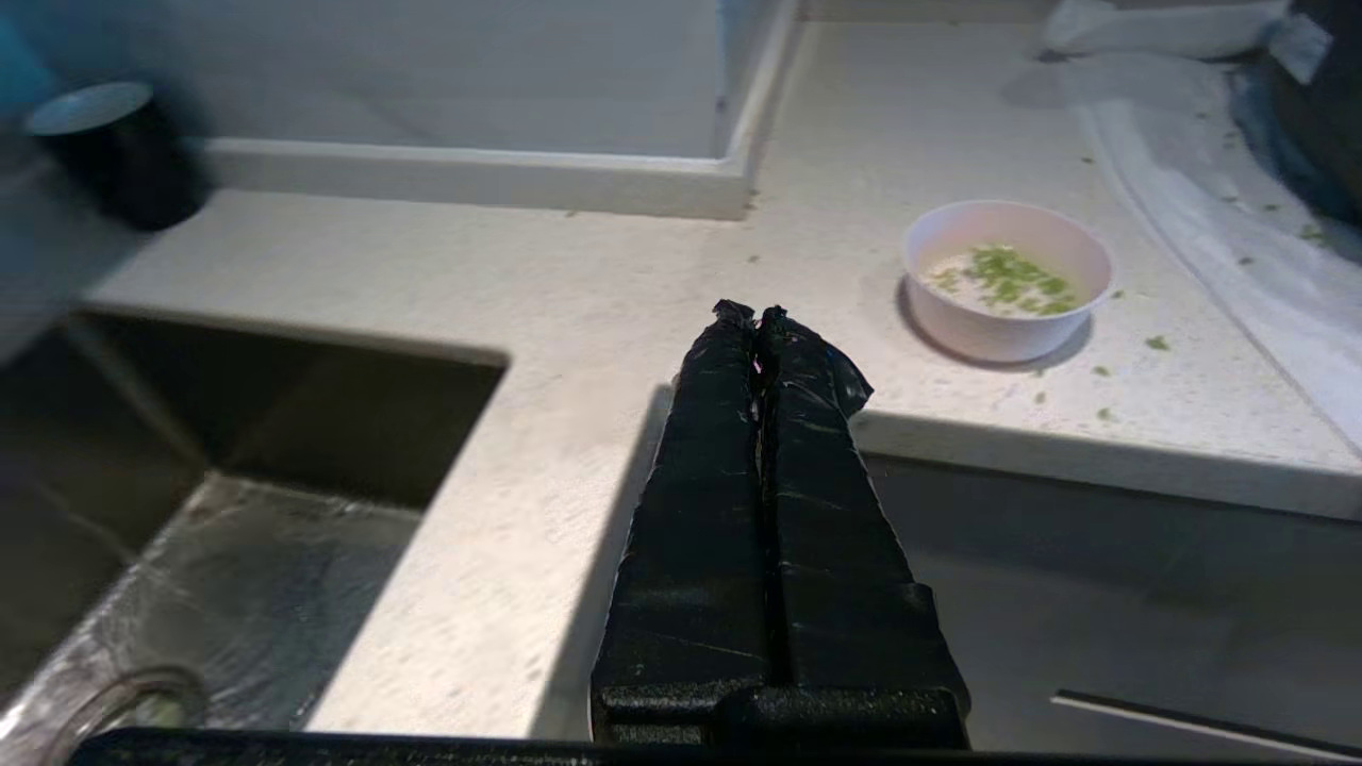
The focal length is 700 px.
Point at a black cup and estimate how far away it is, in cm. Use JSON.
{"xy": [118, 148], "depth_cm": 55.0}
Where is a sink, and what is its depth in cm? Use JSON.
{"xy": [214, 554], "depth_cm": 62.5}
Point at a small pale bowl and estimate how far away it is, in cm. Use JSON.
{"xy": [974, 331], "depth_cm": 39.9}
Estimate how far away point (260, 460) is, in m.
0.653
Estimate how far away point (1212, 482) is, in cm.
37.9
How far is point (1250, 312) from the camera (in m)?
0.424
